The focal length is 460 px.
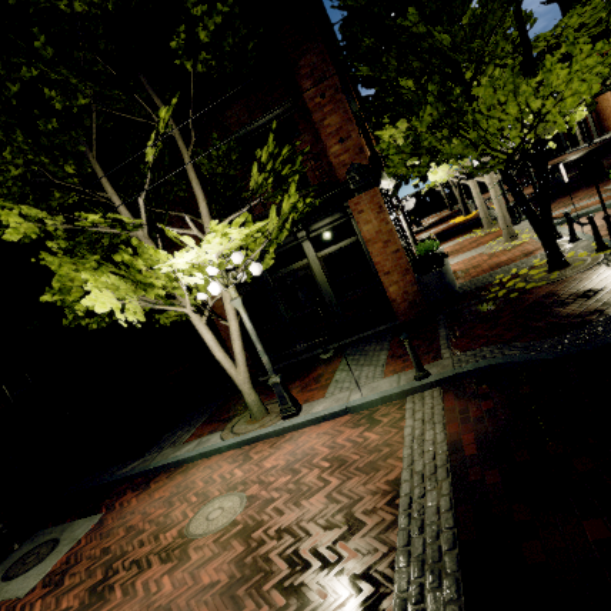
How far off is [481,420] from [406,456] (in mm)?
1128

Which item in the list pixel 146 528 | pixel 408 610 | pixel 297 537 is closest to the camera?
pixel 408 610

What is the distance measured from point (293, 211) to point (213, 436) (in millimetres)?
5289

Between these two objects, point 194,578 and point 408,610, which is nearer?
point 408,610

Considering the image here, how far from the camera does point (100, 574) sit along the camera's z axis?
648cm

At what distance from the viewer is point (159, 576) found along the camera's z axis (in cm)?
581

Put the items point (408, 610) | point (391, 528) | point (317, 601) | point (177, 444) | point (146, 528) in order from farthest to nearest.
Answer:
point (177, 444) > point (146, 528) > point (391, 528) > point (317, 601) > point (408, 610)

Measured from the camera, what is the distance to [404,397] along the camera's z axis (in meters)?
7.99

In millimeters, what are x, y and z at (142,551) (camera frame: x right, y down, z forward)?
(-2507, 3773, 6623)

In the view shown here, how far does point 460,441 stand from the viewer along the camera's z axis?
593cm

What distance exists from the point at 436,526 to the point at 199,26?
820 centimetres

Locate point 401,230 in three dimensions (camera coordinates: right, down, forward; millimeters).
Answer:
(3413, -2634, 16884)

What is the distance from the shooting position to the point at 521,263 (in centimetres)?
1289

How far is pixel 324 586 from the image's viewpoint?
444 cm

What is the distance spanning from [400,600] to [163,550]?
398 centimetres

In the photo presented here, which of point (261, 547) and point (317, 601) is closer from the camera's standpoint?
point (317, 601)

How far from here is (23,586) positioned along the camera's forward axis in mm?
7151

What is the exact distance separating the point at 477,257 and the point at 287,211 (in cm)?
1035

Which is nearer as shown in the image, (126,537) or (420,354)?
(126,537)

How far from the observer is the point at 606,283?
908 cm

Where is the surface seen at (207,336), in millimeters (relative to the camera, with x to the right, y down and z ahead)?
(-2106, 681, 9592)

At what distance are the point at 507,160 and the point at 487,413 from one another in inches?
251

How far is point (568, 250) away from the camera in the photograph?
12068 mm
